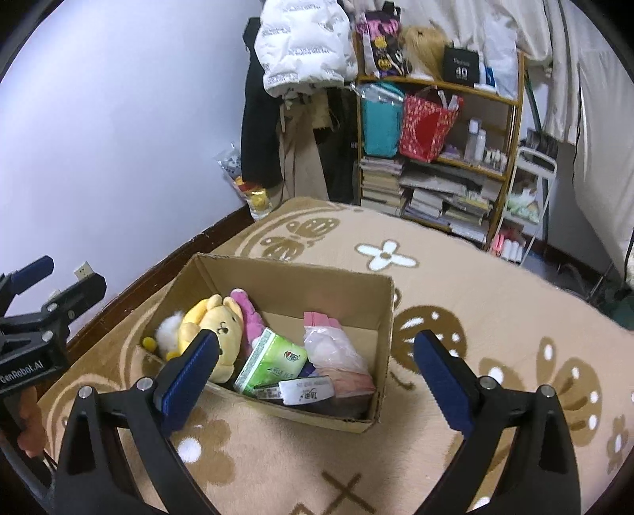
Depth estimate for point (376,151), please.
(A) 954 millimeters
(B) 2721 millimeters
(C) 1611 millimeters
(A)

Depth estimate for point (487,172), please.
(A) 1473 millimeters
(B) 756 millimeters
(B)

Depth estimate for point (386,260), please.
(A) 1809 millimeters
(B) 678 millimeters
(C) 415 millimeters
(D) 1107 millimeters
(C)

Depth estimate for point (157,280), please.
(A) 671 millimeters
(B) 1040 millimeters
(B)

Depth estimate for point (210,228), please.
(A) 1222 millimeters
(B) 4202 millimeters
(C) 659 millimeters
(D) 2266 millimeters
(A)

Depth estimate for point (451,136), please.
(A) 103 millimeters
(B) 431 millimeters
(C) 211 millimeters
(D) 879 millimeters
(D)

